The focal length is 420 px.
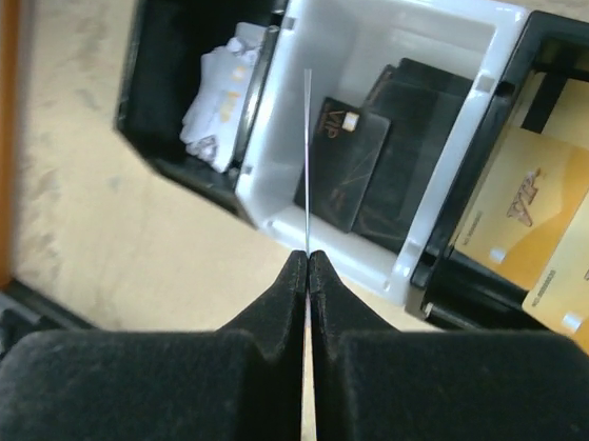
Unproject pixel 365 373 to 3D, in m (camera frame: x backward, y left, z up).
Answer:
(-0.032, -0.006, -0.012)

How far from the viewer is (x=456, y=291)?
260mm

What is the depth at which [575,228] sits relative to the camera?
21.7 centimetres

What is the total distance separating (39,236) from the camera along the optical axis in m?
0.529

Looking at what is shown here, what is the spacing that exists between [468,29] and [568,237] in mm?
124

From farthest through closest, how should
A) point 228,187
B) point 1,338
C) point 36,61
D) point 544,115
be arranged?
point 1,338
point 36,61
point 228,187
point 544,115

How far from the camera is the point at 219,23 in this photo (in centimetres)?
33.2

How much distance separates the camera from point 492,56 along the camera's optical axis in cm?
18.2

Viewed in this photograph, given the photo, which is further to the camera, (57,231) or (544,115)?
(57,231)

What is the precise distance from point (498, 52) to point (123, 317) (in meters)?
0.446

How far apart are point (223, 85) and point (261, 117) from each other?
9.6 centimetres

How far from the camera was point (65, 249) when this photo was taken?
0.506 m

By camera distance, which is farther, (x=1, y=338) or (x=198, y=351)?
(x=1, y=338)

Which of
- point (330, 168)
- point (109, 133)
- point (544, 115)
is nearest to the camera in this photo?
point (544, 115)

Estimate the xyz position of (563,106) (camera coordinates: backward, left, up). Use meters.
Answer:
(-0.224, -0.151, 0.064)

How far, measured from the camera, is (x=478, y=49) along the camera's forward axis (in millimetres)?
234

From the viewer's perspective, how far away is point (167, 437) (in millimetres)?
30

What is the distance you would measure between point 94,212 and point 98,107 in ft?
0.374

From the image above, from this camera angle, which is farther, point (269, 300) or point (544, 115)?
point (544, 115)

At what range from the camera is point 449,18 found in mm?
196

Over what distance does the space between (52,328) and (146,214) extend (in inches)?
9.80

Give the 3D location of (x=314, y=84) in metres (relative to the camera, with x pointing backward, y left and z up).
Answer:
(-0.268, -0.013, 0.089)

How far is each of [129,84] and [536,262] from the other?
0.965 ft
